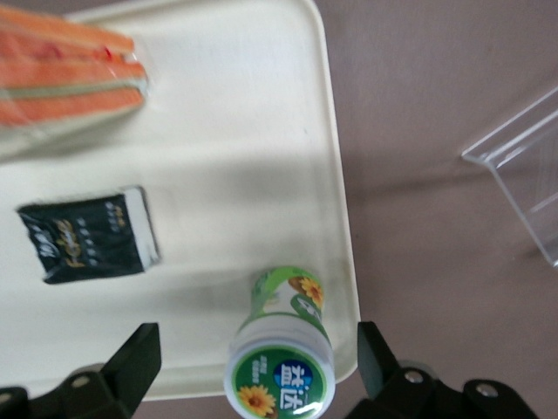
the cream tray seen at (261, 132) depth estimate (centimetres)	21
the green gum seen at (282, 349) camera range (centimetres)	15
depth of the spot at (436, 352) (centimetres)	24
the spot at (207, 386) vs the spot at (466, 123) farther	spot at (207, 386)
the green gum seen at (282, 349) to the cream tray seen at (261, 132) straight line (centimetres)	13
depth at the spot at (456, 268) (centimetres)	23
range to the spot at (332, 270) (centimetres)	23
